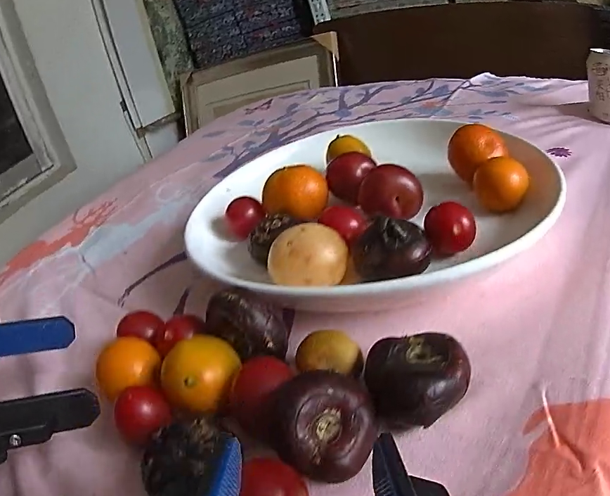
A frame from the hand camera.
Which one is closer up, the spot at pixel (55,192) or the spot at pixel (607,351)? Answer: The spot at pixel (607,351), I think.
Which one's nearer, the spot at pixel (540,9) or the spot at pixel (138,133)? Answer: Closer: the spot at pixel (540,9)
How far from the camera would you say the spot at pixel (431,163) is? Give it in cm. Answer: I'd estimate 35.2 cm.
